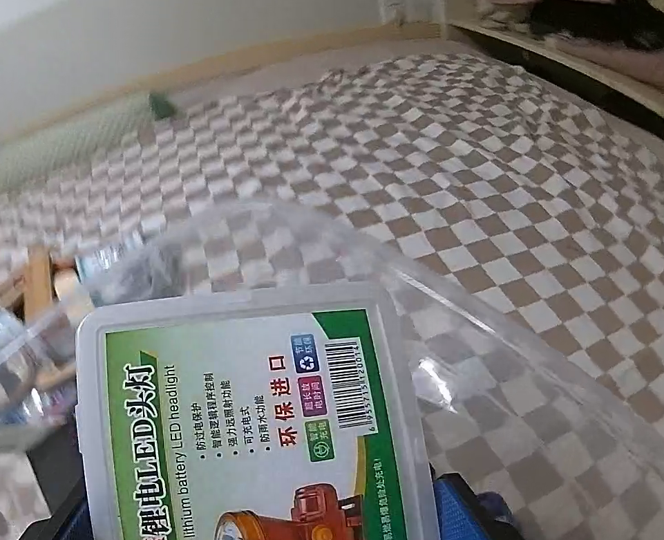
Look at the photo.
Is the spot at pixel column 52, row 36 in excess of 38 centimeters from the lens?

Yes.

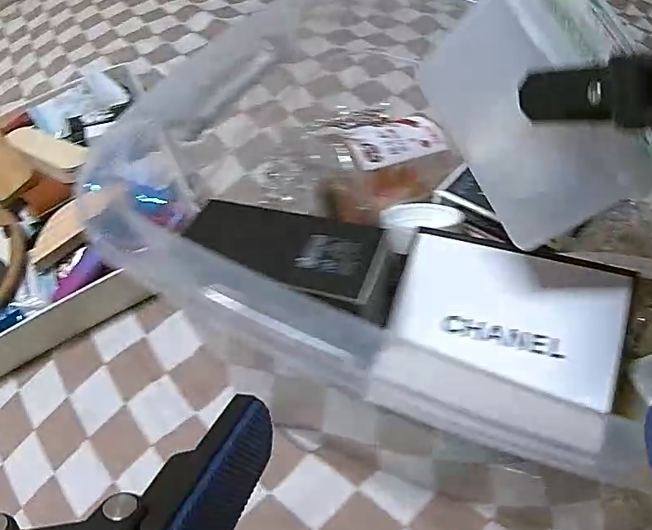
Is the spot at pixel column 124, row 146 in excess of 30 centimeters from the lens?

No.

